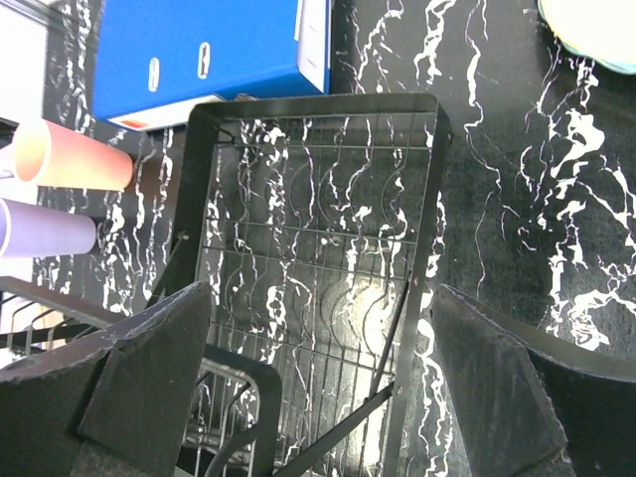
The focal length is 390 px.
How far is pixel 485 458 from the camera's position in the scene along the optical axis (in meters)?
0.099

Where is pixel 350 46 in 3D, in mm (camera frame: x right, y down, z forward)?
(32, -219, 431)

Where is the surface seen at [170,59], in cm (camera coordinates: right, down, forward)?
(-17.7, -21.5, 45.1)

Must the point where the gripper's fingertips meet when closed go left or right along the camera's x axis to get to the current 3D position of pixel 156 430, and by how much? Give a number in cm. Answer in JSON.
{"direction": "left", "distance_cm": 4.2}

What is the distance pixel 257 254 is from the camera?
47.2 cm

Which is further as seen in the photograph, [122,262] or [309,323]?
[122,262]

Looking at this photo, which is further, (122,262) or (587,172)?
(122,262)

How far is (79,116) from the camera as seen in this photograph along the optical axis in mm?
660

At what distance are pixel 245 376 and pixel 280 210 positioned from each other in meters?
0.310

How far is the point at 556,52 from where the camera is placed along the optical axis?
0.338 m

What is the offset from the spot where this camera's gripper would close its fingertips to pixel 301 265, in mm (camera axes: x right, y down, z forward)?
(-21, 7, 295)

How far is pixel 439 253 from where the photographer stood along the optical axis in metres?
0.375

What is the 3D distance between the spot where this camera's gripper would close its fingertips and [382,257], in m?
0.260

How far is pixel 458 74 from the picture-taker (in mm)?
375

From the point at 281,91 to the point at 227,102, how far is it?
61 mm

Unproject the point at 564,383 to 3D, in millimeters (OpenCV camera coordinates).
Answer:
(42, 24, 66)

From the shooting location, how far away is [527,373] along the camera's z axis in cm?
7.8

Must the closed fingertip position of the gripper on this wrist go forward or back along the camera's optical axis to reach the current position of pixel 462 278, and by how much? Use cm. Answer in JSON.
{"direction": "forward", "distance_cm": 21.5}

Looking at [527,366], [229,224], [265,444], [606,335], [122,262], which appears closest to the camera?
[527,366]

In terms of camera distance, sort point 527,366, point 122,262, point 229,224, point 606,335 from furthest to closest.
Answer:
point 122,262
point 229,224
point 606,335
point 527,366

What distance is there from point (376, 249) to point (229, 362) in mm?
255

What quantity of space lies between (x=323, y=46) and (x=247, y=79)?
9.3 centimetres

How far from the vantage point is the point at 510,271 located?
0.346 meters

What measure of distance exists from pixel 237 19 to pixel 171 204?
258 millimetres

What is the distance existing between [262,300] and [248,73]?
253 millimetres

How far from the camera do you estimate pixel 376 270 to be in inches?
15.87
